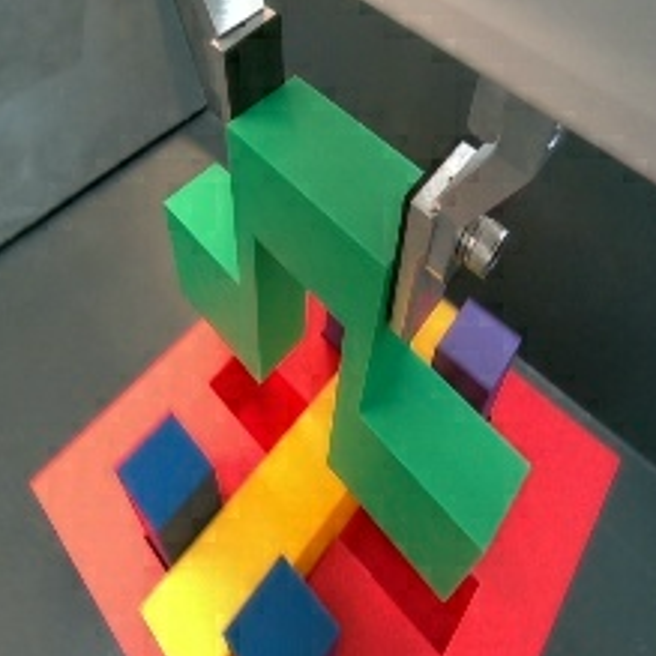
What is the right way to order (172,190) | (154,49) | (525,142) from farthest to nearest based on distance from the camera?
(154,49)
(172,190)
(525,142)

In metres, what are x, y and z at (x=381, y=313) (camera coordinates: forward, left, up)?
(0.134, -0.015, 0.003)

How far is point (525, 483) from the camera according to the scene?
25.6cm

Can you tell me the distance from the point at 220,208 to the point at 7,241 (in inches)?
11.89

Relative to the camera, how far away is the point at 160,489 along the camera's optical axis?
187 mm

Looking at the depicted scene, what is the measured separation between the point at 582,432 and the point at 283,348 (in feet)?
0.59

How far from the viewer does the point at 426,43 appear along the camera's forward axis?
33.1cm

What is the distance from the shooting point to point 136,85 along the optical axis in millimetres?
462

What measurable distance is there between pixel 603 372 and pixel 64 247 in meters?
0.43

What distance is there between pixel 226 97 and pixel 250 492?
13.3cm

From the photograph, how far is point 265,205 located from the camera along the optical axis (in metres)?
0.15

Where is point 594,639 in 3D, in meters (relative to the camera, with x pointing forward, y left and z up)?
(0.272, -0.151, -0.133)

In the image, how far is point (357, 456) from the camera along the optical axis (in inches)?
7.06

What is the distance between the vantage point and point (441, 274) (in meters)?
0.12

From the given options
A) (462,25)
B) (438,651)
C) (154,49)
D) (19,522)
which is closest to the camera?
(462,25)

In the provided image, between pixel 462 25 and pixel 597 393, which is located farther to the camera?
pixel 597 393

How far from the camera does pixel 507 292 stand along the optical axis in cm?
35.4

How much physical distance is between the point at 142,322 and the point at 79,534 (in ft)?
0.52

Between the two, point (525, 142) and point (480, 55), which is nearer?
point (480, 55)

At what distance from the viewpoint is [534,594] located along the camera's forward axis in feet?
0.75

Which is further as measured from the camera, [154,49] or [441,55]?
[154,49]

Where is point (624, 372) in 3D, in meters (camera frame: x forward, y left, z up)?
(0.317, -0.196, -0.022)

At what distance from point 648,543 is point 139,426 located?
0.32 metres
